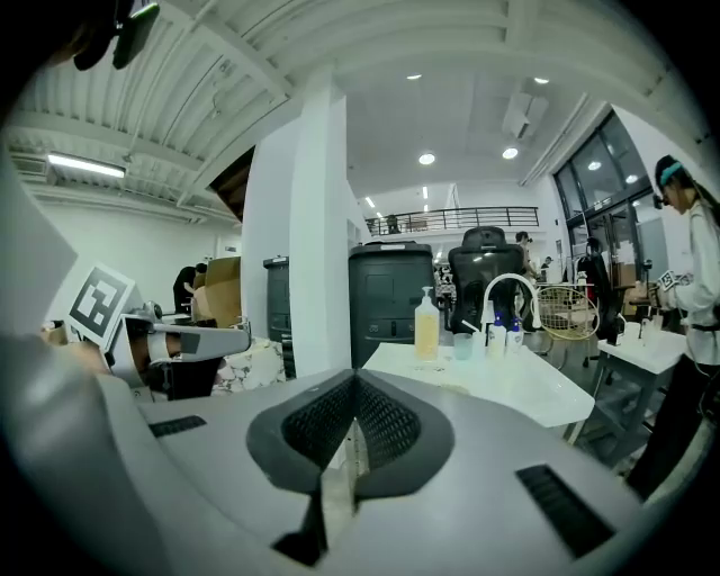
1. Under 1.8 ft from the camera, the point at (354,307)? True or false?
False.
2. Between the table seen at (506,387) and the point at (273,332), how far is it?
Around 4.7 ft.
